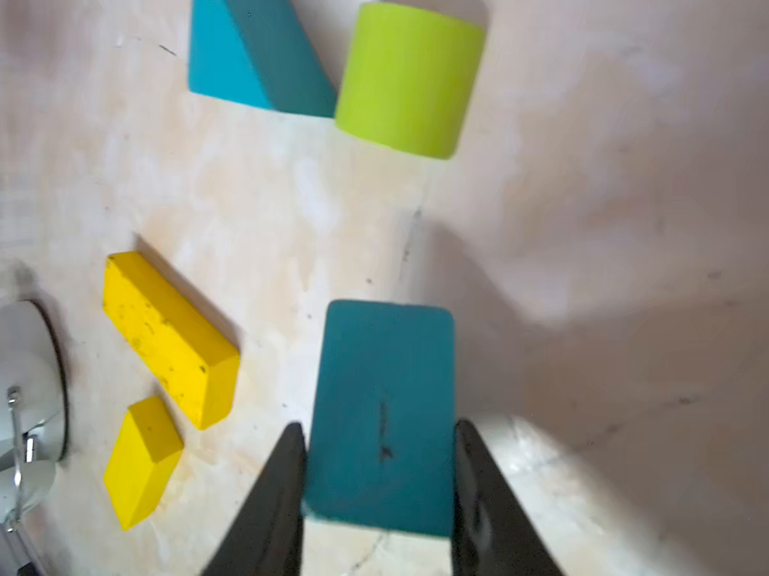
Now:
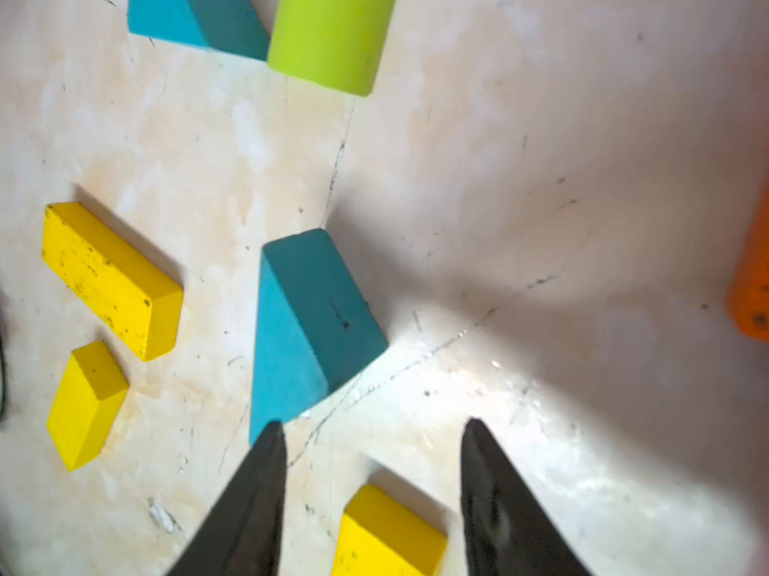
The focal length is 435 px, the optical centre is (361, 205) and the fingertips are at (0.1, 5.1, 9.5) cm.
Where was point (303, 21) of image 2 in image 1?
[374, 79]
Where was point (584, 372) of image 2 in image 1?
[754, 530]
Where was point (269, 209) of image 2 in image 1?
[333, 277]
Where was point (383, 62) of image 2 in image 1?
[468, 120]
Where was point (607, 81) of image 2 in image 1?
out of view
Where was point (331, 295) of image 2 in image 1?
[389, 395]
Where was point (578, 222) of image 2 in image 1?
[740, 330]
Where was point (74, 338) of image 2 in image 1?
[132, 390]
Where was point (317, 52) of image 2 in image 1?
[390, 113]
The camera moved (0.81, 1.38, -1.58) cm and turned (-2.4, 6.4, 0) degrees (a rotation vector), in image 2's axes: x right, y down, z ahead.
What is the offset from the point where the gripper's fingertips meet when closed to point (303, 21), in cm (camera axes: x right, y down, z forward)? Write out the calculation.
Match in image 1: (374, 79)
Lens distortion: small, but non-square pixels can throw off triangulation
Depth by eye ≈ 11.6 cm
Right of the camera ≈ -1.6 cm
Down from the camera ≈ -4.6 cm
From the fingertips = (right, down, depth) - fingertips = (-1.6, -4.6, 11.6) - (0.1, 5.1, 9.5) = (-1.7, -9.7, 2.1) cm
Between the fingers? no
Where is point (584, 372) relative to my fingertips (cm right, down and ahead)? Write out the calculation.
Match in image 1: (754, 530)
Lens distortion: small
Corrected for the turn = (754, 530) rotated by (2.4, -6.4, 0) degrees = (664, 477)
Disparity in y = 477 - 372 = 105 px
Pixels from centre = 477 - 205 = 272 px
Depth = (focal length × move down - pixels from centre × move ahead) / disparity = (435 × 1.38 - 272 × (-1.58)) / 105 = (600.3 - (-429.76)) / 105 = 1030.06 / 105 = 9.8 cm
Right of the camera ≈ 5.0 cm
Down from the camera ≈ 3.5 cm
From the fingertips = (right, down, depth) - fingertips = (5.0, 3.5, 9.8) - (0.1, 5.1, 9.5) = (4.9, -1.6, 0.3) cm
Between the fingers? maybe
